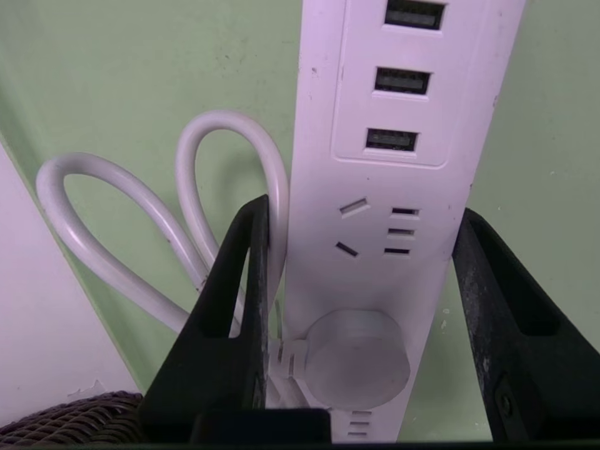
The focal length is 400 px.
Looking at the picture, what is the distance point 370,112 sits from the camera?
9.7 centimetres

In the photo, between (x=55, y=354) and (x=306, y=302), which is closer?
(x=306, y=302)

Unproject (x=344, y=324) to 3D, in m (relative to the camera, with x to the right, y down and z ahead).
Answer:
(0.014, 0.030, 0.121)

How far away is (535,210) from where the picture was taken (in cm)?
14.9

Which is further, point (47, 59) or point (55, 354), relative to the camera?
point (55, 354)

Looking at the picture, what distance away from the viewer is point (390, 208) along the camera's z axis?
0.108m

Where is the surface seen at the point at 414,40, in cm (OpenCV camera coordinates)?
(2.6, -4.1, 8.8)

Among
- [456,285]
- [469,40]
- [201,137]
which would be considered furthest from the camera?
[456,285]

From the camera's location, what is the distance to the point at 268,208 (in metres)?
0.129

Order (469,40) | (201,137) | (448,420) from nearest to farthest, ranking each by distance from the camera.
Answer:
(469,40) → (201,137) → (448,420)

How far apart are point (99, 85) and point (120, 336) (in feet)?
0.418

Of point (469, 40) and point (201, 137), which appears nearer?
point (469, 40)

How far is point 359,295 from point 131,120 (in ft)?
0.426

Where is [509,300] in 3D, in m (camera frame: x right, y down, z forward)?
(0.052, 0.019, 0.096)

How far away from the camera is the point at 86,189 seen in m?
0.202

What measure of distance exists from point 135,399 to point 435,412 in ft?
0.550

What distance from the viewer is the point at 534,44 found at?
0.432ft

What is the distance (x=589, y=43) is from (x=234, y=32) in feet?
0.417

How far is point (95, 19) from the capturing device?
17.3cm

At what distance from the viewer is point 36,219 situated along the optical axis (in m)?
0.221

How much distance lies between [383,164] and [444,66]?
0.027 m

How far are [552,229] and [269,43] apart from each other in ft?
0.430

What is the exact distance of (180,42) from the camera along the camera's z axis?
166 mm
